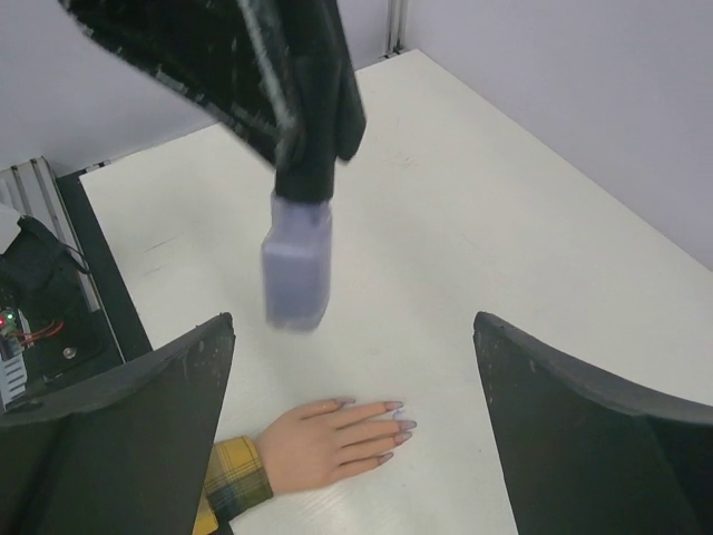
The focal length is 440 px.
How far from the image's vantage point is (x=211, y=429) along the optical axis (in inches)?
5.03

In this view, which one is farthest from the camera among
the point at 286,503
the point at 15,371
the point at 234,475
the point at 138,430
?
the point at 15,371

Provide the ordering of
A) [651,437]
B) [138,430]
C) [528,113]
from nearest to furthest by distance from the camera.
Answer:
[651,437]
[138,430]
[528,113]

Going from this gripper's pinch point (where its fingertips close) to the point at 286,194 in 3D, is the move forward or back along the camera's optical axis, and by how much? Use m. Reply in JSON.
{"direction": "back", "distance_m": 0.040}

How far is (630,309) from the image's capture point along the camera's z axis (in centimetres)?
58.1

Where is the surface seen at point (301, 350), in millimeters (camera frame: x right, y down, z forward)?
(-70, 96, 541)

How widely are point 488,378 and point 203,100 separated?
0.112 meters

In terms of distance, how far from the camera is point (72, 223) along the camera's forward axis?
0.650 meters

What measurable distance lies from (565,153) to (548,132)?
4.7cm

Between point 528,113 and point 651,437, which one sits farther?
point 528,113

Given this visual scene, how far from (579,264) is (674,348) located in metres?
0.155

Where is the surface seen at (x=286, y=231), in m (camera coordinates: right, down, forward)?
(-0.018, -0.011, 0.111)

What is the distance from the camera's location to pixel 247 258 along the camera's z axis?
0.618m

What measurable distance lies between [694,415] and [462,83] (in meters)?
0.908

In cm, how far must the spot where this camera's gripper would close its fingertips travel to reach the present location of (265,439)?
35.2

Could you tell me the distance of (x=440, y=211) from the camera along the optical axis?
0.673 m

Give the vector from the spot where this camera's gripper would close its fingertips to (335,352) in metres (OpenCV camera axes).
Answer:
(-0.026, 0.081, 0.390)

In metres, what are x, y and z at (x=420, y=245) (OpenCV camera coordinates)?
(0.091, -0.040, 0.634)

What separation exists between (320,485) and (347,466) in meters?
0.033

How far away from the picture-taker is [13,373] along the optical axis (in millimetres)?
512

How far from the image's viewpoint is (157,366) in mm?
97

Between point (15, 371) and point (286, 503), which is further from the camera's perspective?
point (15, 371)

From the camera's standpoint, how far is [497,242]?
0.641 metres

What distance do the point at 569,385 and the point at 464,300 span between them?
0.509m

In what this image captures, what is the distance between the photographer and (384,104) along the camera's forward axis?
2.694 feet

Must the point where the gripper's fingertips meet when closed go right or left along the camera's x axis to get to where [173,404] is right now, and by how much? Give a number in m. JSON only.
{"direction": "left", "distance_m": 0.042}

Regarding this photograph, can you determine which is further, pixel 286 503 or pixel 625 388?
pixel 286 503
